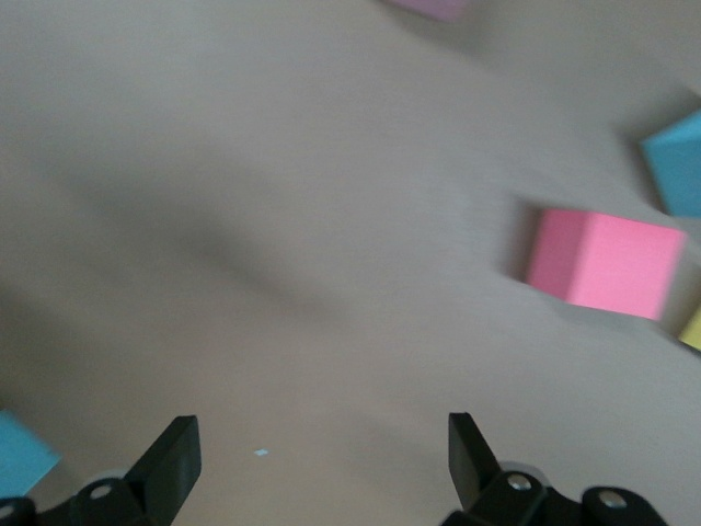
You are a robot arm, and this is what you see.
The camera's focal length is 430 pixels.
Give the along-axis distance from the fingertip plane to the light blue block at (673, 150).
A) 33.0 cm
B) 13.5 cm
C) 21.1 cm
B
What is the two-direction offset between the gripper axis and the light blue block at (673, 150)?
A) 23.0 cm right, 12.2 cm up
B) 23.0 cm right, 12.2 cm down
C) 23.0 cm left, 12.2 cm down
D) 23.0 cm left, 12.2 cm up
A
